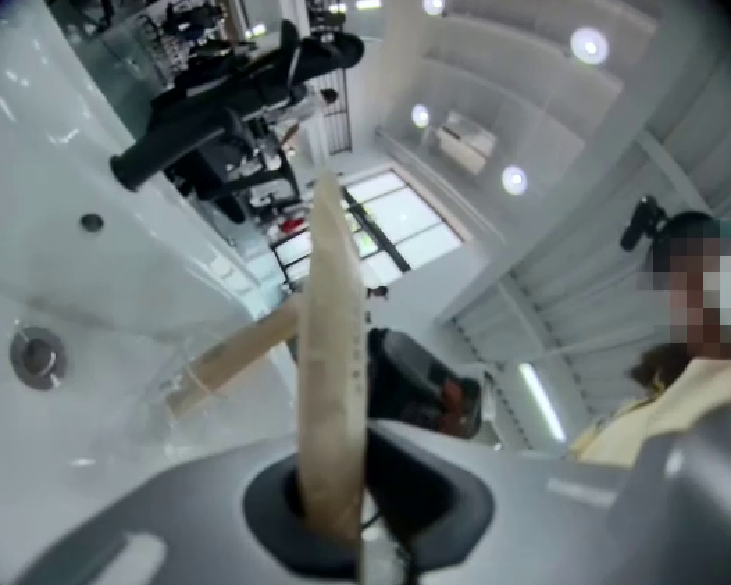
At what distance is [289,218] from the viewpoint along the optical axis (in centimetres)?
436.9

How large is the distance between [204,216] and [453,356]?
13.298ft

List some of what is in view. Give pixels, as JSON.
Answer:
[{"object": "cup", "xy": [178, 392]}]

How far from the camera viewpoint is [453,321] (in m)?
3.685

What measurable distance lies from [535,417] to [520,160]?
4.494 m

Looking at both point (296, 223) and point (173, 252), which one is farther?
point (296, 223)

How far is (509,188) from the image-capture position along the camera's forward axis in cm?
353.5

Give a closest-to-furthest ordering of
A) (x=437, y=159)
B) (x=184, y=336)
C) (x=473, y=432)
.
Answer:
1. (x=473, y=432)
2. (x=184, y=336)
3. (x=437, y=159)

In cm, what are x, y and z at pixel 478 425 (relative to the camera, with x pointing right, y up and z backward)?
(11.4, -13.0, -16.8)

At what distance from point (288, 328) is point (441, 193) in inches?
216.58

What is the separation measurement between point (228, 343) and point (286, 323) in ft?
0.240

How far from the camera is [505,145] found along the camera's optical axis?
10.775ft

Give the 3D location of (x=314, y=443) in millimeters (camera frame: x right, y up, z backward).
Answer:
(-19, -57, -65)

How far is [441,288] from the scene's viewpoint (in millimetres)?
3949

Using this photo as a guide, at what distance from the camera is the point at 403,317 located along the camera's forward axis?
3.745 meters

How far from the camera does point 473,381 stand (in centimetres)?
18.8

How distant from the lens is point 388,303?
385.7cm

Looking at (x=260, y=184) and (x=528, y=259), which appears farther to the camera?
(x=528, y=259)
